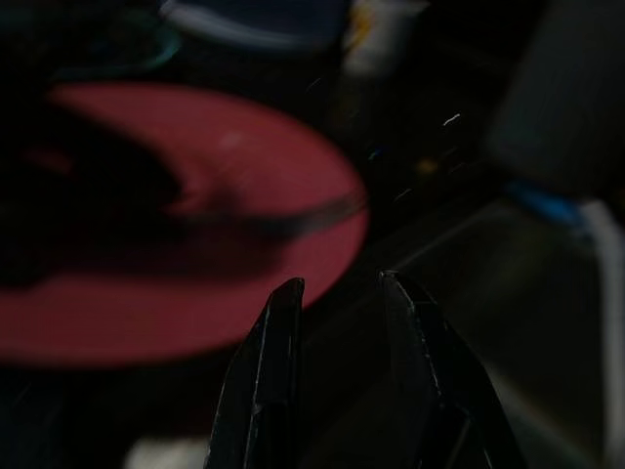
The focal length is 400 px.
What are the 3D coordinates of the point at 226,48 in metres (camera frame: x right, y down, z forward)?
(-0.100, -0.213, 0.468)

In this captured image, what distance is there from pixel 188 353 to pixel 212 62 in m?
0.36

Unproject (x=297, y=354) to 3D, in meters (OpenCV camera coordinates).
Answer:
(-0.003, 0.025, 0.078)

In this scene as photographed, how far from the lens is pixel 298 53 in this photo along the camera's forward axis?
49.4cm

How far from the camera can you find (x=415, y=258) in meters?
0.28

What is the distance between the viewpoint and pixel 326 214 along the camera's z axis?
20.7cm

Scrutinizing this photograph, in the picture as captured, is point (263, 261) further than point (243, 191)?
No

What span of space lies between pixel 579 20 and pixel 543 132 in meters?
0.08

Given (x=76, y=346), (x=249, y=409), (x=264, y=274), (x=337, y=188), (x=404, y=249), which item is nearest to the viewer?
(x=249, y=409)

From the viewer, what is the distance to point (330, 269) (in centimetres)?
16.9

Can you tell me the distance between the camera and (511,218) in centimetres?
34.5

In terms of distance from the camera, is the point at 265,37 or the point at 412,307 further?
the point at 265,37

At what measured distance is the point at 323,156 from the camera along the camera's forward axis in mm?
238

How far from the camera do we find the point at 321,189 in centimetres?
22.3

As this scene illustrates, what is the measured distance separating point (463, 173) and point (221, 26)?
33.3 cm

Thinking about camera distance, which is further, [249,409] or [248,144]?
[248,144]

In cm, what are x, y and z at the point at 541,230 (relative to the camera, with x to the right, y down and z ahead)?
(20.2, 0.2, 34.1)

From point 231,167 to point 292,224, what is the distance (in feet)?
0.21

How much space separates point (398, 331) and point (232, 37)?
1.522ft

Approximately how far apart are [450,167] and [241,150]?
0.624 feet

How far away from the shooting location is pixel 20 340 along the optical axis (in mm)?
114

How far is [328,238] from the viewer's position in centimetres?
19.1

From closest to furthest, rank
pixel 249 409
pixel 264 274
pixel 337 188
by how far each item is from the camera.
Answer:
pixel 249 409
pixel 264 274
pixel 337 188
